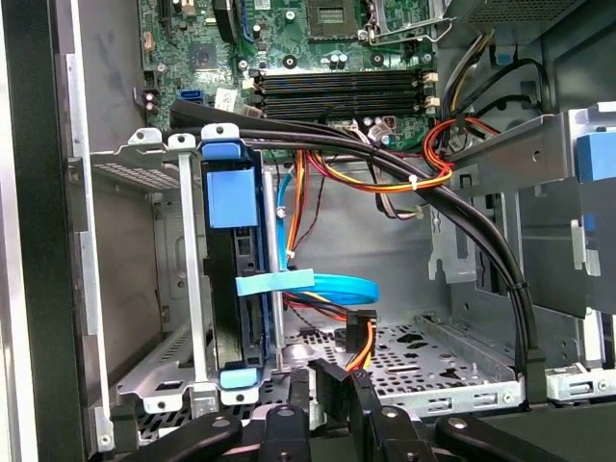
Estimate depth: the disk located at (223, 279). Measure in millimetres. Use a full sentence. The disk located at (223, 279) is at a depth of 180 millimetres.
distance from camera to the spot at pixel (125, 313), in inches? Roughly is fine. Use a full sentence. The distance between the lens and the spot at pixel (125, 313) is 9 inches.
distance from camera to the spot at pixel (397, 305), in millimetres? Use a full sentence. The spot at pixel (397, 305) is at a depth of 343 millimetres.
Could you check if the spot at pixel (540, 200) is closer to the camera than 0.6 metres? Yep
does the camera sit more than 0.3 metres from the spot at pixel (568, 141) Nope
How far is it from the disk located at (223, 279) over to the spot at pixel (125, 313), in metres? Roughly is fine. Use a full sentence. The Euclidean distance from the disk located at (223, 279) to the spot at pixel (125, 313) measures 0.10 metres.
